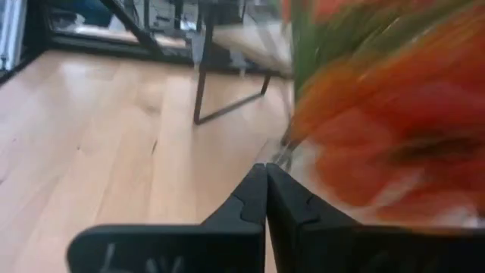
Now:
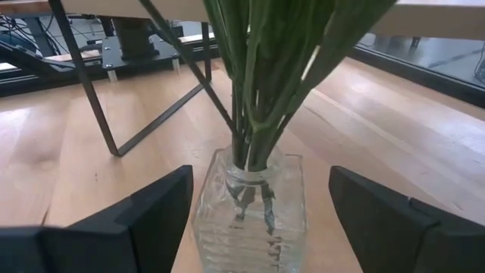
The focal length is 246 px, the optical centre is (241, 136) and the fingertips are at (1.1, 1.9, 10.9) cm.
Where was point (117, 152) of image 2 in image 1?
[197, 120]
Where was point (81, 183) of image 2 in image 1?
[174, 132]
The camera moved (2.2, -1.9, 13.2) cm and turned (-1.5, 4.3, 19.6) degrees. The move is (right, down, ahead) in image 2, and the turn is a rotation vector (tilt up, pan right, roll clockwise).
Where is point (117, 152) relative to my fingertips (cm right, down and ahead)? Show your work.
Same point in image 1: (197, 120)
Lens distortion: small
Corrected for the turn = (197, 120) rotated by (1.5, -4.3, -19.6) degrees = (174, 132)
Shift in x = 174 - 117 = 57 px
Pixels from centre = 174 - 241 = -67 px
Depth = (focal length × move right - pixels from centre × move ahead) / shift = (246 × 2.2 - (-67) × 13.2) / 57 = (541.2 - (-884.4)) / 57 = 1425.6 / 57 = 25.0 cm
Right of the camera ≈ -12.8 cm
Down from the camera ≈ 1.6 cm
From the fingertips = (right, down, depth) - fingertips = (-12.8, 1.6, 25.0) - (1.1, 1.9, 10.9) = (-13.9, -0.3, 14.1) cm
Between the fingers? no
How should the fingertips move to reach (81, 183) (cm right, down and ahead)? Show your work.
Same point in image 1: (174, 132)
Lens distortion: small
Corrected for the turn = (174, 132) rotated by (1.5, -4.3, -19.6) degrees = (156, 152)
Shift in x = 156 - 81 = 75 px
Pixels from centre = 156 - 241 = -85 px
Depth = (focal length × move right - pixels from centre × move ahead) / shift = (246 × 2.2 - (-85) × 13.2) / 75 = (541.2 - (-1122)) / 75 = 1663.2 / 75 = 22.2 cm
Right of the camera ≈ -14.7 cm
Down from the camera ≈ 4.3 cm
From the fingertips = (right, down, depth) - fingertips = (-14.7, 4.3, 22.2) - (1.1, 1.9, 10.9) = (-15.8, 2.4, 11.3) cm
Between the fingers? no
